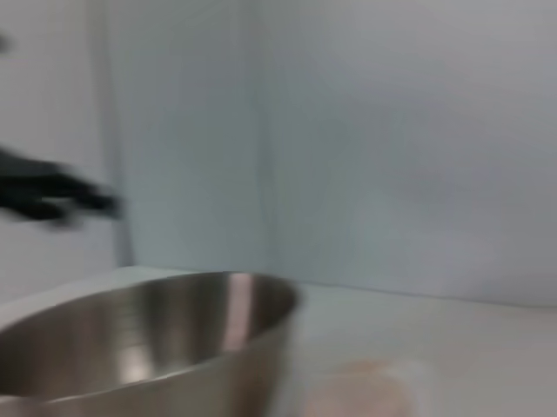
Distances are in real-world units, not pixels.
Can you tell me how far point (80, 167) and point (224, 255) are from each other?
333 millimetres

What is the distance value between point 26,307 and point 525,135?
72.8cm

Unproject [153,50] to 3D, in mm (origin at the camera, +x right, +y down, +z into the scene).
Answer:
(-211, -257, 855)

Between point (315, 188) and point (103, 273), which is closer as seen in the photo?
point (315, 188)

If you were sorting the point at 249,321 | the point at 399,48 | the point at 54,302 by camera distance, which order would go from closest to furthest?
the point at 249,321 < the point at 399,48 < the point at 54,302

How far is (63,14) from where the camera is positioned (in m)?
0.917

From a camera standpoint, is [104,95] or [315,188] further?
[104,95]

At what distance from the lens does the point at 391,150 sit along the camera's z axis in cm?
61.6

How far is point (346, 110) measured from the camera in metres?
0.642

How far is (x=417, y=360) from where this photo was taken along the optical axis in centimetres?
46.2

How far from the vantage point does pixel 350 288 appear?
68.9 cm

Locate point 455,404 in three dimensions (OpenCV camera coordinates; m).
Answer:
(0.123, 0.140, 0.382)

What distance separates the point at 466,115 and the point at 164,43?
498 mm

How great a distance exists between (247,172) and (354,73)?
0.226m

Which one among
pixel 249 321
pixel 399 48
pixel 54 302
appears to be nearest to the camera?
pixel 249 321

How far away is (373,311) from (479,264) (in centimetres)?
12.7

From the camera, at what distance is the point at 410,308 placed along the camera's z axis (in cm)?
59.2

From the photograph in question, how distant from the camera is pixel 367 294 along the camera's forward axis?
65.8 cm

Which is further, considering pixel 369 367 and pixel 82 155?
pixel 82 155

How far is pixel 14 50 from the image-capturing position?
2.830ft

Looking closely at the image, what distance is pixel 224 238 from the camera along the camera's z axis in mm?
828

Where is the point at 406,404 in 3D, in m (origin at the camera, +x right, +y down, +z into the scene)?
(0.090, 0.143, 0.389)

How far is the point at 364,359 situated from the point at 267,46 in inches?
16.90
